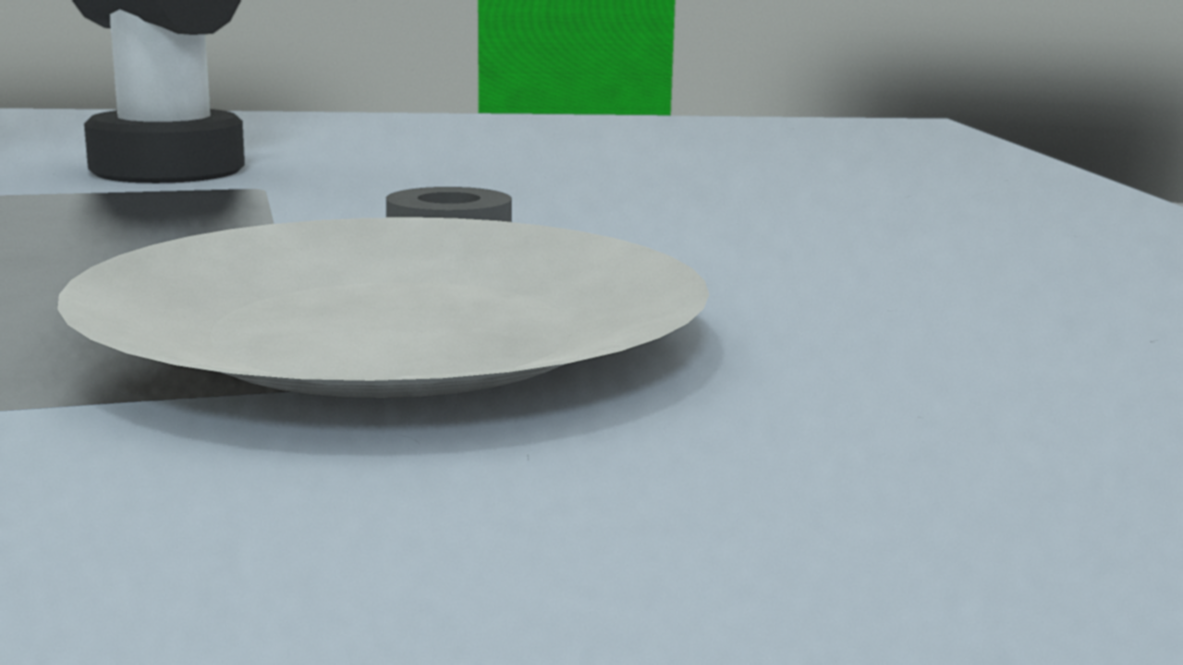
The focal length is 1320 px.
Prompt: As seen in the photo, which lies farther from the camera: the plate at (384, 303) or the point at (494, 102)? Answer in a sentence.
Response: Measured from the camera, the farther of the plate at (384, 303) and the point at (494, 102) is the point at (494, 102).

Prompt: Depth estimate for the point at (223, 311), please. Answer in a sentence.
Response: The picture puts the point at (223, 311) at a depth of 50.7 cm.

Prompt: Estimate how far from the lens the point at (990, 532) is. Answer in a sentence.
Response: The point at (990, 532) appears at a camera distance of 34.2 cm.

Prompt: In the actual world, the plate at (384, 303) is how far from the point at (990, 532)? Answer in a sentence.
Response: Measured point to point, the plate at (384, 303) and the point at (990, 532) are 27.0 cm apart.

Prompt: How far is the point at (536, 619) from me, looking through this camera? Answer in a sentence.
Response: The point at (536, 619) is at a depth of 29.3 cm.

Prompt: Is it more than 220 cm from the camera to the point at (595, 78)?
Response: Yep.

Prompt: Nearer to camera: the point at (180, 241), or the point at (676, 325)? Answer in a sentence.
Response: Between the point at (676, 325) and the point at (180, 241), the nearer to the camera turns out to be the point at (676, 325).

Prompt: If I drew a straight line from the point at (536, 619) to the point at (595, 78), how long would it be? Answer in a sentence.
Response: The point at (536, 619) and the point at (595, 78) sit about 348.2 cm from each other.

